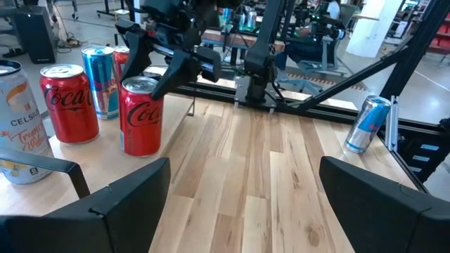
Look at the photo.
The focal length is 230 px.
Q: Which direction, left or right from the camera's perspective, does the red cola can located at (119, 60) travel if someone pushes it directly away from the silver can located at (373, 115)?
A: Left
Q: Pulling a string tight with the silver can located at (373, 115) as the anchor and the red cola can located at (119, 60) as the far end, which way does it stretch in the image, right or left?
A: Left
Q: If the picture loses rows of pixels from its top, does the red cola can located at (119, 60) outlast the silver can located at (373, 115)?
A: No
